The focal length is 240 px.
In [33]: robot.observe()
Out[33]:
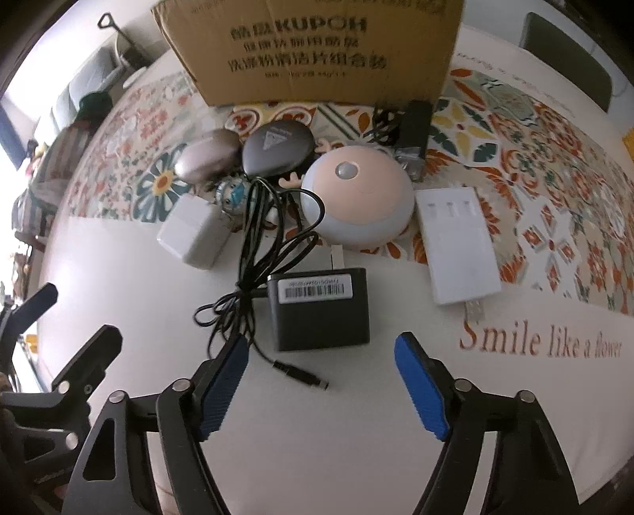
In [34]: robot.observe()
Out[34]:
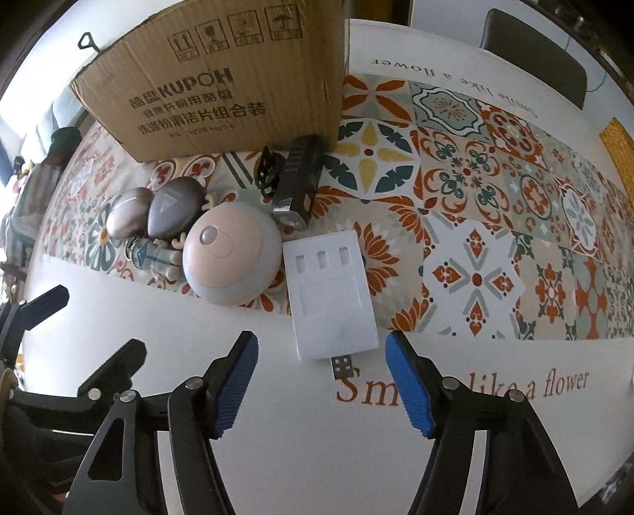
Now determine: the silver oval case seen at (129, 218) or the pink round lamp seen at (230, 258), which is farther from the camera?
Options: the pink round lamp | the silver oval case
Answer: the silver oval case
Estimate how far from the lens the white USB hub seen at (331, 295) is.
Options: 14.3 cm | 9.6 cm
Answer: 14.3 cm
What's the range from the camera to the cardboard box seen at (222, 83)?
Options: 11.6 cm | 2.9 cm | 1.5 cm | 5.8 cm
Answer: 11.6 cm
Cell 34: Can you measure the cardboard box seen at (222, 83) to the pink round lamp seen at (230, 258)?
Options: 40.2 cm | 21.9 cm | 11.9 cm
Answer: 11.9 cm
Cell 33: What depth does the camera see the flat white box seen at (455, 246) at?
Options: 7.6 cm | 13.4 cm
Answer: 13.4 cm
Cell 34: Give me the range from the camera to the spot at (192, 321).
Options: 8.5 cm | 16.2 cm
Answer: 16.2 cm
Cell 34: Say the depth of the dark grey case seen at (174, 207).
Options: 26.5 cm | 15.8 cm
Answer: 15.8 cm
